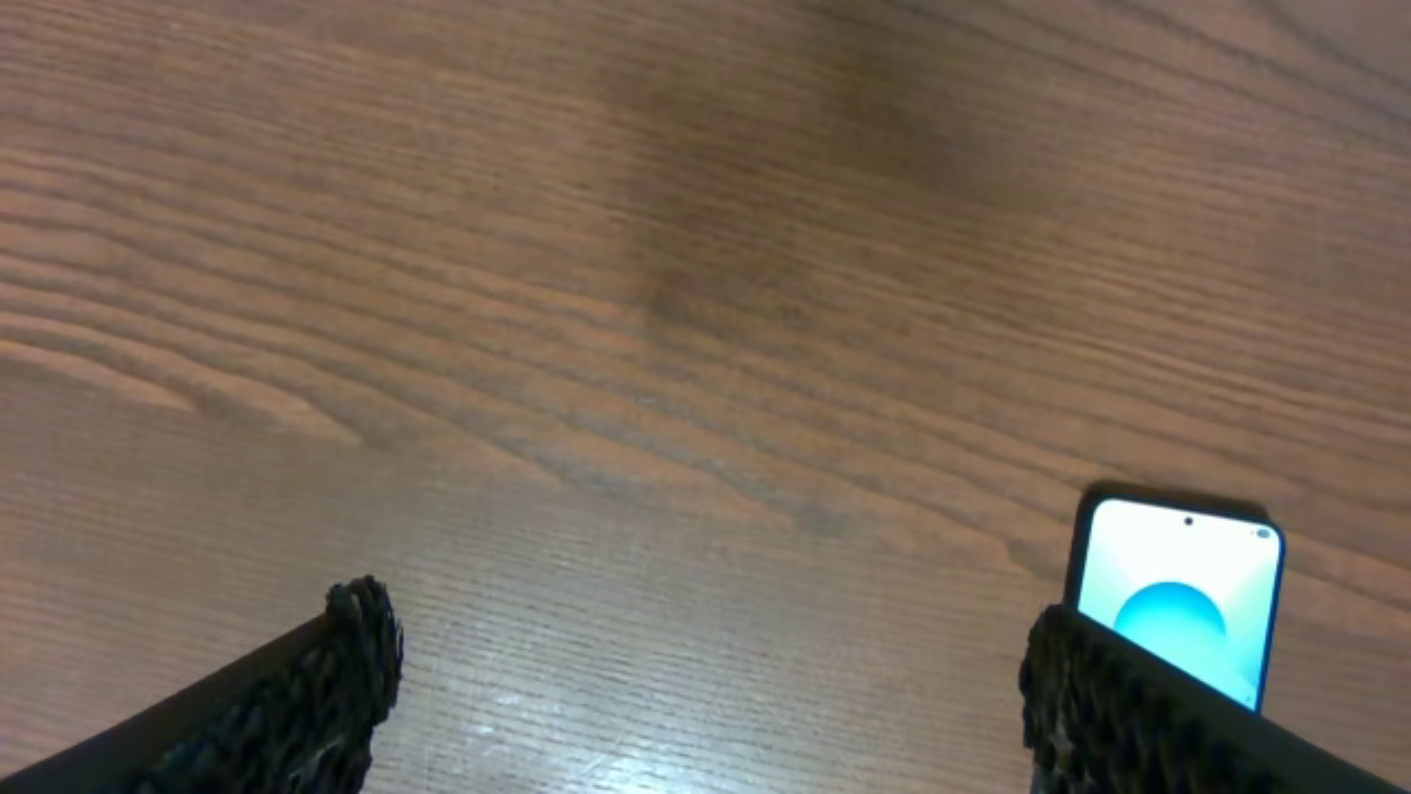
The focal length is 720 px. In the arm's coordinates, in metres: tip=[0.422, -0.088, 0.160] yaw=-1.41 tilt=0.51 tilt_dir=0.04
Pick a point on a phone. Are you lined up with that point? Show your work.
Phone: at (1178, 552)
Spot straight below the gripper: (676, 514)
Offset right in the image ≈ 0.185 m
Offset up in the image ≈ -0.012 m
Image right, in the arm's axes = (cos(yaw), sin(yaw)) = (cos(-1.41), sin(-1.41)) = (0.160, -0.987)
Image up, in the arm's axes = (-sin(yaw), cos(yaw)) = (0.987, 0.160)
Move = offset right × image right + offset up × image up = 0.185 × (0.160, -0.987) + (-0.012) × (0.987, 0.160) = (0.018, -0.185) m
New position = tip + move = (0.422, -0.088) + (0.018, -0.185) = (0.440, -0.273) m
Length of the move = √(0.018² + (-0.185)²) = 0.186 m
Lined up (within 0.02 m)? 0.186 ≥ 0.02, so no
